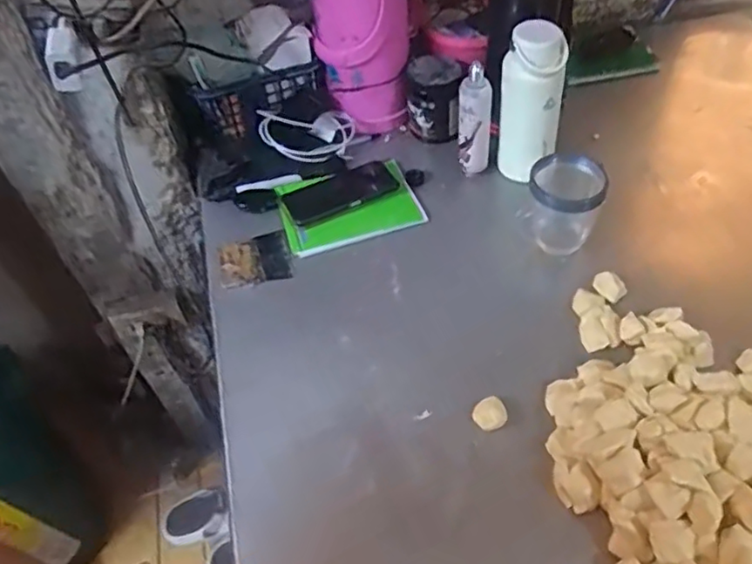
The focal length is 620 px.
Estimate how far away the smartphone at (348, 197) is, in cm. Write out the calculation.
Edges: (289, 214), (391, 173)
True size parallel to the image plane ~ 17.0 cm
Apparent size = sqrt((391 - 289)**2 + (214 - 173)**2) = 110 px
Distance from the camera = focal length * true size / apparent size = 620 * 17.0 / 110 = 95.8 cm
